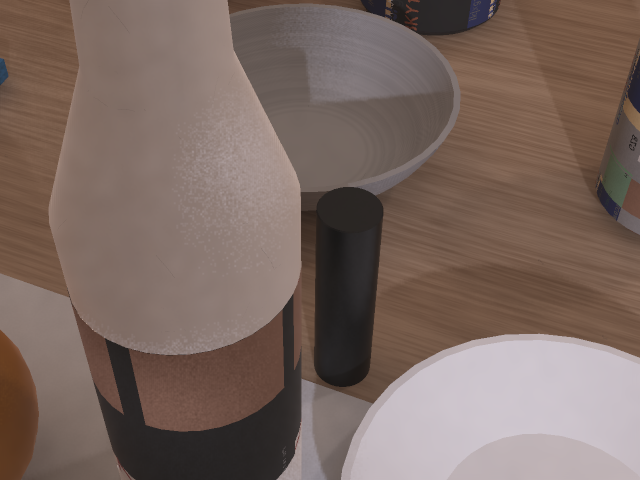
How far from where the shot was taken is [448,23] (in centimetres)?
50.9

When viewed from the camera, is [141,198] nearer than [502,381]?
Yes

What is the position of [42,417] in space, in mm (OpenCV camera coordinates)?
(-103, 66, 334)

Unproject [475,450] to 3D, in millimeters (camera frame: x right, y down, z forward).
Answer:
(56, 75, 322)

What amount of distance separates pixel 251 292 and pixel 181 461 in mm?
66

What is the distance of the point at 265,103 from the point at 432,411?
0.668 feet

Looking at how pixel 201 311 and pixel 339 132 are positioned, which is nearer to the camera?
pixel 201 311

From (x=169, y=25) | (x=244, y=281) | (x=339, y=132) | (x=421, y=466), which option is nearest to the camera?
(x=169, y=25)

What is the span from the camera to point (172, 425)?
23.3 centimetres

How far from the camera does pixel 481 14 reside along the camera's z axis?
514mm

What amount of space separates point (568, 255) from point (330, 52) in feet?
0.531

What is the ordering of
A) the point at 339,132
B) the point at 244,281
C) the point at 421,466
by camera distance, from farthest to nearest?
the point at 339,132 > the point at 421,466 > the point at 244,281

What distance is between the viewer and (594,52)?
50.8 cm

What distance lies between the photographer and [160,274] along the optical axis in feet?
0.635

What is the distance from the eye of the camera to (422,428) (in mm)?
318

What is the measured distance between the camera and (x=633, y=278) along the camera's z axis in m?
0.387

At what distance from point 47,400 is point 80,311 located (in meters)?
0.137

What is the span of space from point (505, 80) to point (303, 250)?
168 mm

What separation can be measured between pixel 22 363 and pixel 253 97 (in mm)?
145

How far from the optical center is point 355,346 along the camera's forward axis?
32.9 cm

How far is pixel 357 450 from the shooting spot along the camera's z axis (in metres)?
0.301

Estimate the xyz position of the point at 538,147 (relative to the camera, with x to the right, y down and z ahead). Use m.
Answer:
(0.109, -0.046, 0.449)
